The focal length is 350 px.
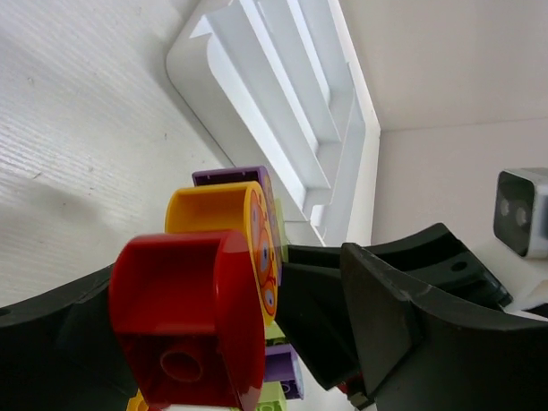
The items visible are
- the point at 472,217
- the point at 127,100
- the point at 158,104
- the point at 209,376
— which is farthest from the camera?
the point at 472,217

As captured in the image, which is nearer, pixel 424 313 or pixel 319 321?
pixel 424 313

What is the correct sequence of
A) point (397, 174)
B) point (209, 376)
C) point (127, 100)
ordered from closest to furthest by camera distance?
point (209, 376) < point (127, 100) < point (397, 174)

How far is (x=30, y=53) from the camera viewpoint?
0.168 m

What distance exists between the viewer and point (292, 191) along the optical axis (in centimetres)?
42.4

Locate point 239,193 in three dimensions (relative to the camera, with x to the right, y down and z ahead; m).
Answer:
(-0.012, -0.004, 0.126)

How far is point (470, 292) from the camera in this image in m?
0.157

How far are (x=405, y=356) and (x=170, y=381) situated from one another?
2.63 inches

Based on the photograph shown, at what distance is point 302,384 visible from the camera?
347 mm

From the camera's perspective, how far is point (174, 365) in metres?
0.099

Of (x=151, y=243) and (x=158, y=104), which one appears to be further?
(x=158, y=104)

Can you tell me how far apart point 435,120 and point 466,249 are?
800 millimetres

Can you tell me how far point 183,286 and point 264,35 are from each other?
0.333 metres

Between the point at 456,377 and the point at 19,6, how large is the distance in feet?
0.726

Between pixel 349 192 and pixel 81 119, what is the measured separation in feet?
1.346

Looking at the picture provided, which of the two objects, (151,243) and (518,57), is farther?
(518,57)

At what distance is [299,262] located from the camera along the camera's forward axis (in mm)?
211

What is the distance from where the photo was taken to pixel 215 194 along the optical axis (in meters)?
0.127

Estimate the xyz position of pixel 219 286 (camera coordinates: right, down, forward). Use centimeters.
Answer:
(-1.5, 2.2, 9.3)

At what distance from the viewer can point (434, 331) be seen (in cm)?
6.7

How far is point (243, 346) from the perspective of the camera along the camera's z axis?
0.106 metres

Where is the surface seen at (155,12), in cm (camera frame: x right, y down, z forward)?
(-8.0, -13.1, 23.7)

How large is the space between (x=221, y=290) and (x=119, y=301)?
1.17 inches
